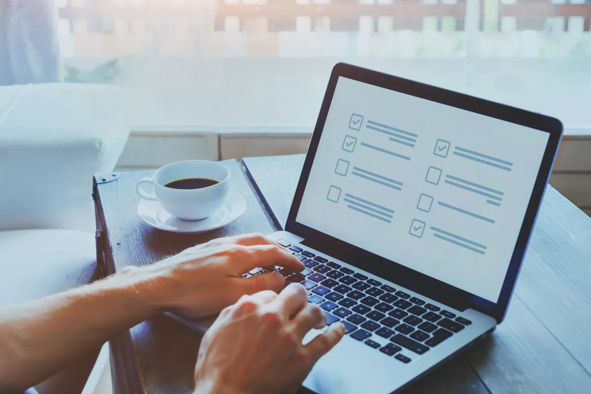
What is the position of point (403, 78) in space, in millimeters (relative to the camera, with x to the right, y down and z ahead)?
(152, -167, 774)

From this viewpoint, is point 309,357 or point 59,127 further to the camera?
point 59,127

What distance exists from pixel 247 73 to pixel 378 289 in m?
1.20

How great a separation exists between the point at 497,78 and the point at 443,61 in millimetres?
189

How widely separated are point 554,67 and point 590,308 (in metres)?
1.31

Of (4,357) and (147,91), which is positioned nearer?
(4,357)

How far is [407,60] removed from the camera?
1.76 m

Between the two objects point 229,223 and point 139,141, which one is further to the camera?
point 139,141

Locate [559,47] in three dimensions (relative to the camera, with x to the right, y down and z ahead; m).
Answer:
(0.85, -0.48, 1.76)

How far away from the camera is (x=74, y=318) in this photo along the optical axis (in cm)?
64

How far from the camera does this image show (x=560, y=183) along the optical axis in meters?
1.86

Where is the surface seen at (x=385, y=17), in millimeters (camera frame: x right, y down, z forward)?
(278, -553, 1694)

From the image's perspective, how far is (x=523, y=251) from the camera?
64 cm

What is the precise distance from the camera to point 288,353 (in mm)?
559

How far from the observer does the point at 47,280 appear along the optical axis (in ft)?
3.38

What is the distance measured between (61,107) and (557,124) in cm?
112

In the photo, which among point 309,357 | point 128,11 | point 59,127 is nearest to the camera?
point 309,357

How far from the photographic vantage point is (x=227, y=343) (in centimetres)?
57

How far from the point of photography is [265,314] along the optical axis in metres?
0.59

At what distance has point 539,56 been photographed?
1762 millimetres

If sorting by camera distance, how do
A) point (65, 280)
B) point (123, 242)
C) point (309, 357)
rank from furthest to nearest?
point (65, 280)
point (123, 242)
point (309, 357)

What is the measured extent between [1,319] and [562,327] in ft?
2.23

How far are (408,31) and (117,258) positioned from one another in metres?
1.25
